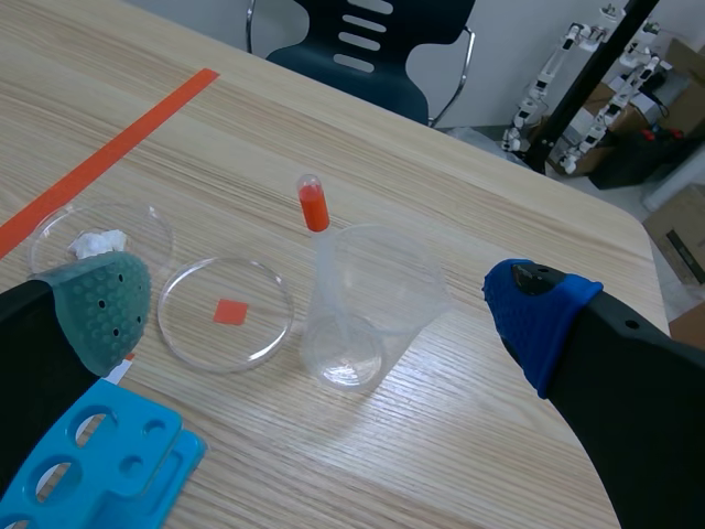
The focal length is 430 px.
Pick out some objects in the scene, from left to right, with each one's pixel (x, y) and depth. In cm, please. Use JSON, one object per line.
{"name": "orange tape strip", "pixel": [22, 224], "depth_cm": 30.7}
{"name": "white cotton ball", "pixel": [87, 245], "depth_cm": 29.6}
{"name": "clear petri dish", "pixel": [149, 236], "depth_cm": 32.9}
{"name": "clear petri dish", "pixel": [224, 314], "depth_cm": 30.6}
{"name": "orange square", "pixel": [231, 312], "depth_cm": 30.9}
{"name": "dark blue chair", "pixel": [360, 49], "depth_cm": 109.9}
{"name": "clear plastic beaker", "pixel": [381, 287], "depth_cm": 25.2}
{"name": "cardboard box", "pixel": [630, 120], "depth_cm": 176.8}
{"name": "cardboard box", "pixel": [678, 228], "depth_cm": 172.8}

